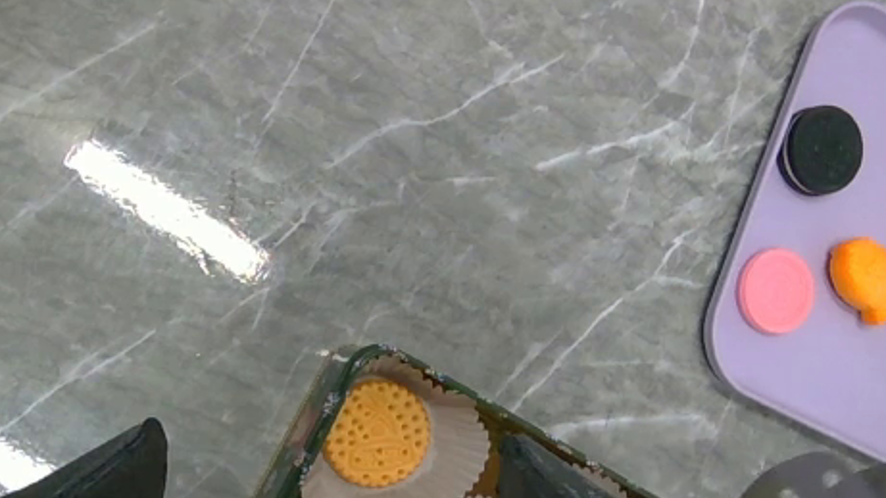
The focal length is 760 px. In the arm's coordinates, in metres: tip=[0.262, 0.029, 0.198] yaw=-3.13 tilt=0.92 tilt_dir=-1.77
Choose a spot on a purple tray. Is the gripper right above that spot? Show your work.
Purple tray: at (881, 420)
Spot straight below the gripper: (230, 398)
Gap right in the image ≈ 0.359 m
Gap up in the image ≈ -0.011 m
Image right, in the arm's axes = (cos(yaw), sin(yaw)) = (cos(-3.13), sin(-3.13)) = (-1.000, -0.012)
Image up, in the arm's axes = (-sin(yaw), cos(yaw)) = (0.012, -1.000)
Move = gap right × image right + gap up × image up = 0.359 × (-1.000, -0.012) + (-0.011) × (0.012, -1.000) = (-0.359, 0.007) m
Goal = tip + move = (0.262, 0.029) + (-0.359, 0.007) = (-0.097, 0.036) m
Length of the move = √((-0.359)² + 0.007²) = 0.359 m
Lined up (within 0.02 m)? 0.359 ≥ 0.02, so no
